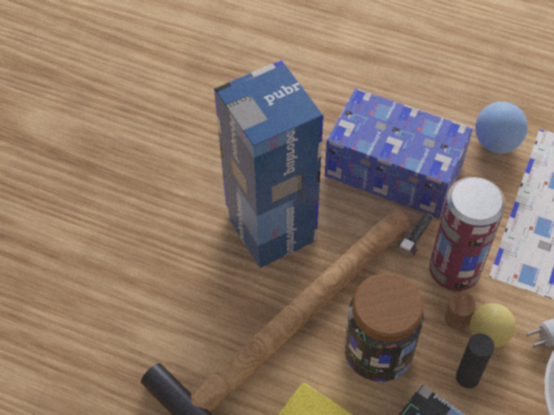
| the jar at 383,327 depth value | 78.8 cm |
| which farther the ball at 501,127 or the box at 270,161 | the ball |
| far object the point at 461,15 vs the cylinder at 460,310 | the point at 461,15 |
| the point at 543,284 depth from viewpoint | 92.6 cm |
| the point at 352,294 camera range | 92.2 cm |
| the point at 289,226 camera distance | 90.3 cm |
